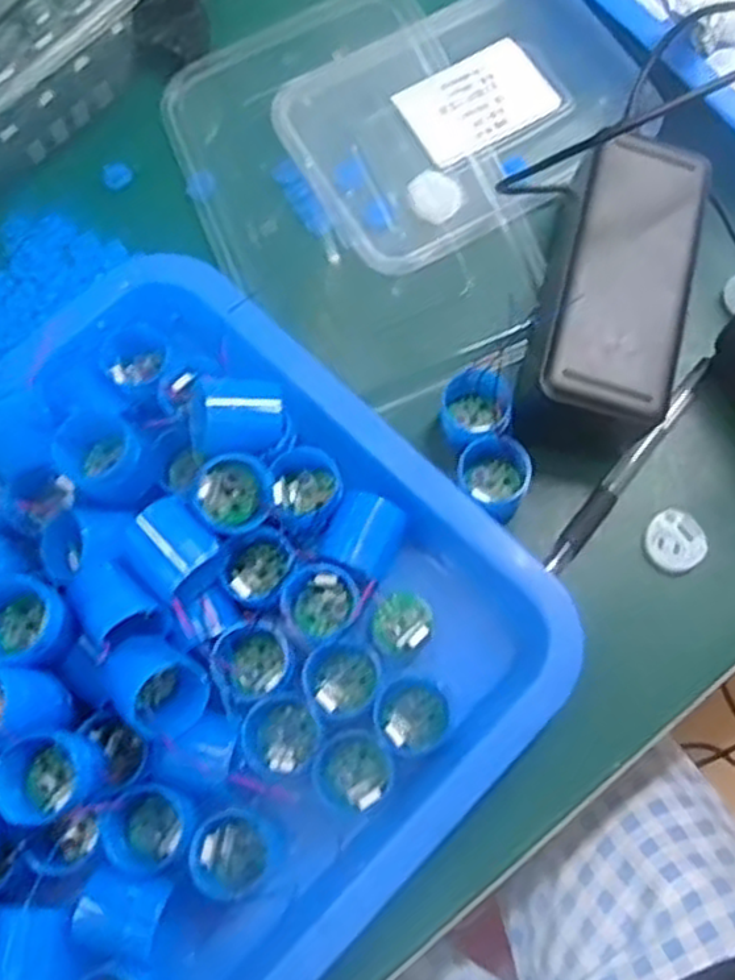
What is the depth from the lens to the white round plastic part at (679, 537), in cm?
38.1
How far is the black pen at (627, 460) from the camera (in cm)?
38.6
